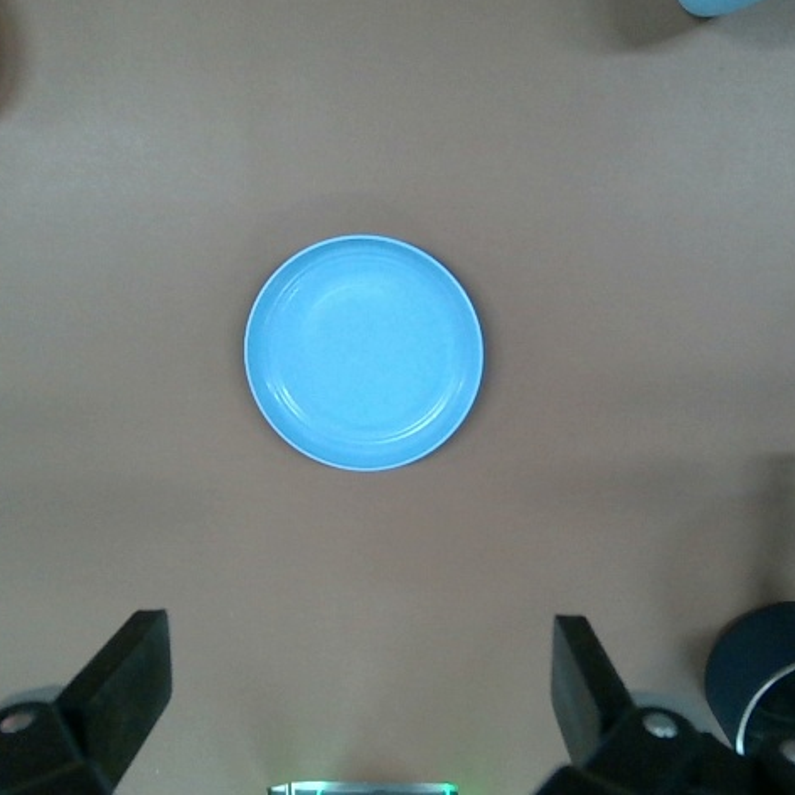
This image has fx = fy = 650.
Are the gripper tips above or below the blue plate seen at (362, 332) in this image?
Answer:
below
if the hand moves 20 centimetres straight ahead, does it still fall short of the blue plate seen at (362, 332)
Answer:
yes
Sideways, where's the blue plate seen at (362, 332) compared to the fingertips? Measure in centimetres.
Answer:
2.6 centimetres to the left
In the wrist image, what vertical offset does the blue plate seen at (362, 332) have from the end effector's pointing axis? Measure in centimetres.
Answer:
6.5 centimetres up
